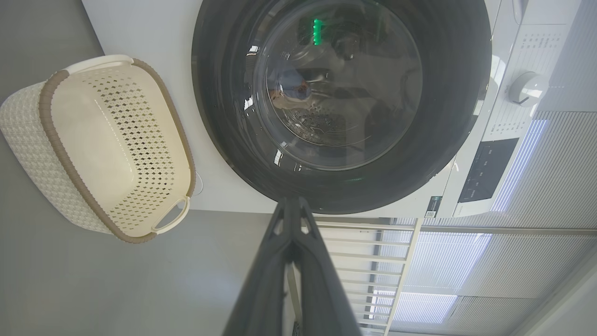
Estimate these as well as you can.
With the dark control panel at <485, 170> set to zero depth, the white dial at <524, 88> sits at -0.098 meters.
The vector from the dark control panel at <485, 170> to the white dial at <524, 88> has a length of 0.166 meters.
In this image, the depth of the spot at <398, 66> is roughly 0.367 meters.
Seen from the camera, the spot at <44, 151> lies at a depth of 0.268 meters.
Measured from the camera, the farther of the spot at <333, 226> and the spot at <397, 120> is the spot at <333, 226>.
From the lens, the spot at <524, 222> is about 1.028 meters away.
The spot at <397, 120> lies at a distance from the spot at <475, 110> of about 0.114 meters.
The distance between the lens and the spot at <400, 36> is 0.348 meters.
